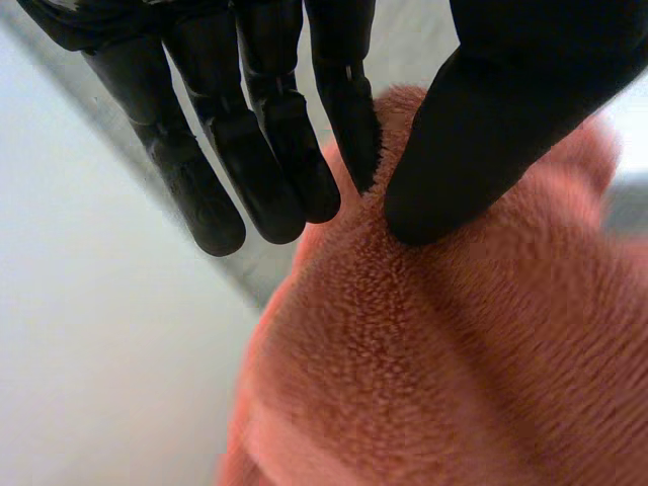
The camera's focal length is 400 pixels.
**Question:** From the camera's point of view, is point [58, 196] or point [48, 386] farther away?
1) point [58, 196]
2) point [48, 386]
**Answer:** 1

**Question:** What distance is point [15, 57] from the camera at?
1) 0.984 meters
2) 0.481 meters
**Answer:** 2

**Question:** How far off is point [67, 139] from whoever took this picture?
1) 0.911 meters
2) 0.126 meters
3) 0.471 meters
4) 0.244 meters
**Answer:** 3

